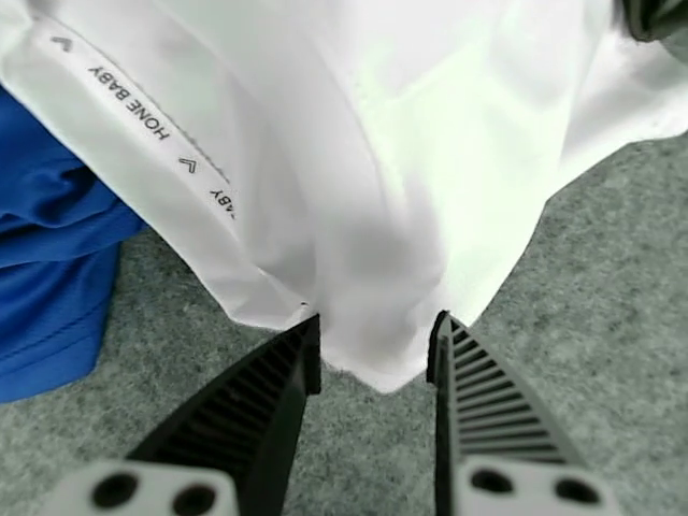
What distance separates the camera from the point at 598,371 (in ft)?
0.49

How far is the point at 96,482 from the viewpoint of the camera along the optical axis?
7.1 cm

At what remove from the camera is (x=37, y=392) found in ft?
0.51

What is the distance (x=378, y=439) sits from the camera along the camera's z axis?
0.15 meters

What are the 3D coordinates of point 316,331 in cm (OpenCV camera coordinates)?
(-0.7, 1.9, 12.6)

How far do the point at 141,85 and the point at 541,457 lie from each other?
5.13 inches

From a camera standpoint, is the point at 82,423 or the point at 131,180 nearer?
the point at 131,180

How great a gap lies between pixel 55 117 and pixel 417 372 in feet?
0.40

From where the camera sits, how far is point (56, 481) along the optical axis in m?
0.16

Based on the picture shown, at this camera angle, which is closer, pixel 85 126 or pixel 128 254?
pixel 85 126

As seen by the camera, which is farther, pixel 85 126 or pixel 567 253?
pixel 567 253

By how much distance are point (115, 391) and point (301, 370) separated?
0.08 m

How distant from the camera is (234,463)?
8.1 centimetres

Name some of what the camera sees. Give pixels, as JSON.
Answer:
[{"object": "smooth white shirt", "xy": [410, 162]}]

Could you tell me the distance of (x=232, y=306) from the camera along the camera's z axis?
0.15 m

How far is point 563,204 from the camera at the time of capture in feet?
0.50

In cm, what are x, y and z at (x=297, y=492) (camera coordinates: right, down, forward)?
(-1.5, 7.4, 15.5)
